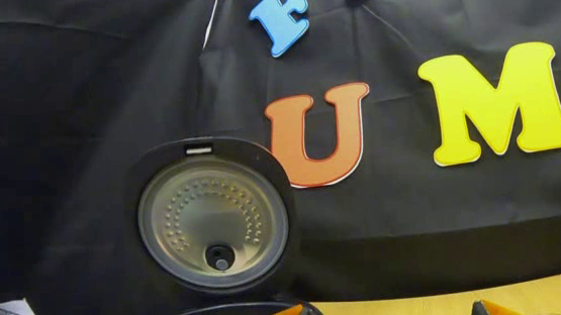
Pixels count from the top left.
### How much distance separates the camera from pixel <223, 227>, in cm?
41.4 centimeters

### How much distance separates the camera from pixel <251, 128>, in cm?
99.3 centimeters

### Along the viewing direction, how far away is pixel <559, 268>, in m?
0.474 meters

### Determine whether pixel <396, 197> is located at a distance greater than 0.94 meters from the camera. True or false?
false

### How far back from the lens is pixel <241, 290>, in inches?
16.0 inches

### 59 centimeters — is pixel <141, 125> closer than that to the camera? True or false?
false

